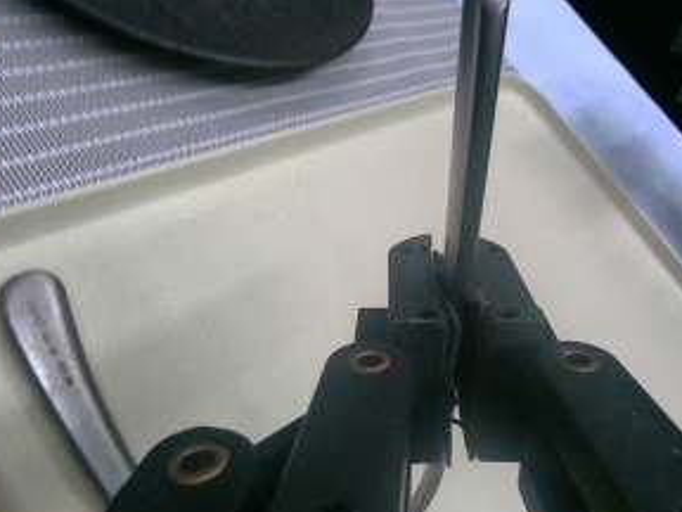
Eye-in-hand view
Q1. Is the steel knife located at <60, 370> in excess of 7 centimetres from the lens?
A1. yes

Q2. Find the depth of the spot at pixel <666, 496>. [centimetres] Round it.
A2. 5 centimetres

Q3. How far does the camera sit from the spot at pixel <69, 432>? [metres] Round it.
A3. 0.15 metres

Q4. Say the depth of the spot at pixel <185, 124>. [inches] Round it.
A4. 9 inches

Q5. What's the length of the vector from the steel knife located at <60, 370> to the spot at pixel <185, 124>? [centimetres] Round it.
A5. 12 centimetres

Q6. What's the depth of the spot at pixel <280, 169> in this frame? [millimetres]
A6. 235 millimetres

